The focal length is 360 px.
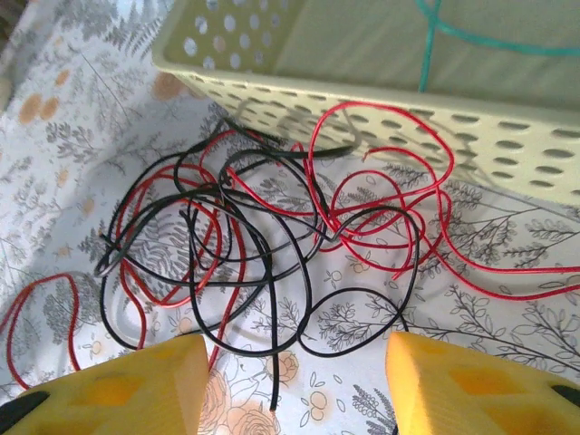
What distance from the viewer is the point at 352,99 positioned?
130mm

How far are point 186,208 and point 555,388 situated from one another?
232 mm

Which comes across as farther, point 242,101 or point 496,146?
point 242,101

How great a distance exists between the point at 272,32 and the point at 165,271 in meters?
0.181

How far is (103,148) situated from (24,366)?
0.627ft

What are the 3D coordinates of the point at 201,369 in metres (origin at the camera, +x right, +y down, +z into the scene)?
(-0.023, 0.038, 0.089)

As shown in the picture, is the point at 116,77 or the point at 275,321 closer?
the point at 275,321

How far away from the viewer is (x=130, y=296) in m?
0.245

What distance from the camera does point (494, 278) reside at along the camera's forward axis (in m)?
0.163

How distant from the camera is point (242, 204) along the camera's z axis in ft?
0.755

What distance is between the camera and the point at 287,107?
17.4cm

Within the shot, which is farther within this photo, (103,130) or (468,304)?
(103,130)

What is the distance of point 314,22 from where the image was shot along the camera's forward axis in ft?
0.823

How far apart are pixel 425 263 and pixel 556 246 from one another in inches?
2.23

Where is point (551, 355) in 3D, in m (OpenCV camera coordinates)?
(0.108, 0.058, 0.147)

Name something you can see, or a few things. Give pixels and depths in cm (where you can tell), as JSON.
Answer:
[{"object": "cables", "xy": [263, 231]}, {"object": "basket", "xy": [381, 113], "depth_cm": 14.0}]

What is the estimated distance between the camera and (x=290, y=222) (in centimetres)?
21.7

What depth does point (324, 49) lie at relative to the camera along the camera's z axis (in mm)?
240
